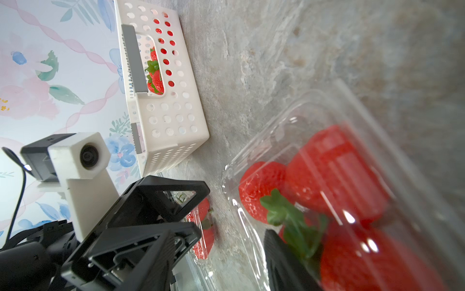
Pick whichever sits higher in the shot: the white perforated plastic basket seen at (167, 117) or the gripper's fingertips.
The white perforated plastic basket seen at (167, 117) is higher in the shot.

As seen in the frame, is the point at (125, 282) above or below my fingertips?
In the frame, the point at (125, 282) is below the fingertips.

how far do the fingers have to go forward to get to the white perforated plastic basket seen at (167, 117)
12.4 centimeters forward.

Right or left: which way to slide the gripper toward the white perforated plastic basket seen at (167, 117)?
Left, judging by the image.

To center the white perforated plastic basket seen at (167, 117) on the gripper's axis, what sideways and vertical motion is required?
The gripper should go 6.7 centimeters left and 2.9 centimeters up.

